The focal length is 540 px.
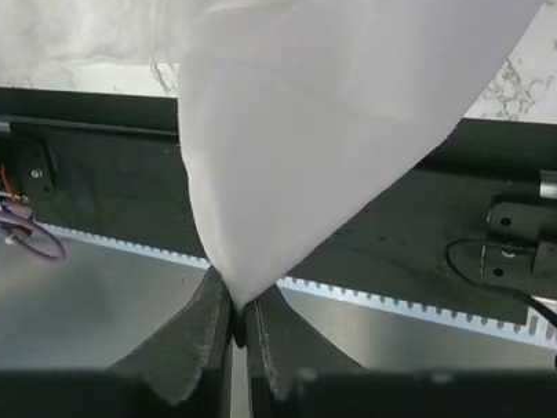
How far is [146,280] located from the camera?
0.560m

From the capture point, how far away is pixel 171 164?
46.9 cm

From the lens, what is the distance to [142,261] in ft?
1.799

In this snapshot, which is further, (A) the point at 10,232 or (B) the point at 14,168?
(A) the point at 10,232

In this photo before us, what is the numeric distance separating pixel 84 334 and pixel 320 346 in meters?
0.646

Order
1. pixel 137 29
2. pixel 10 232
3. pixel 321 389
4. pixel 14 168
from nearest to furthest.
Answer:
pixel 321 389, pixel 137 29, pixel 14 168, pixel 10 232

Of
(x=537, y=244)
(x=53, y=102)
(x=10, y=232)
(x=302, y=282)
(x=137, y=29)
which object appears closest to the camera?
(x=537, y=244)

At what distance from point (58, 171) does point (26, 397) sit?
0.549 m

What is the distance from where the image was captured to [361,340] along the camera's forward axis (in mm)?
471

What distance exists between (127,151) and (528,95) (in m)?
0.327

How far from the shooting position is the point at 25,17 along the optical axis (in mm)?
462

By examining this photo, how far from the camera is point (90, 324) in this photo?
0.651 metres

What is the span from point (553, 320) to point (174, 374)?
1.075 feet

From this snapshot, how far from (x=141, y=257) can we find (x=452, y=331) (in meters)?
0.303

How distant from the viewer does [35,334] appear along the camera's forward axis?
2.378ft

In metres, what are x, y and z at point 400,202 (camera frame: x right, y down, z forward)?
(0.087, -0.005, 0.394)

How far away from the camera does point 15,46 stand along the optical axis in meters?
0.483

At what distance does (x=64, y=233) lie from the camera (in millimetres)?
585

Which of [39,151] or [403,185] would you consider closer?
[403,185]

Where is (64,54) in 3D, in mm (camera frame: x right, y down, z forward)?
(-190, -137, 463)

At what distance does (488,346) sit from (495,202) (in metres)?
0.123

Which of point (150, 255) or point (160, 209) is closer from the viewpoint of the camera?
point (160, 209)

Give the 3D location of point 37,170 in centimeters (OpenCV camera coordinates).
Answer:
(-24.8, -4.0, 53.9)
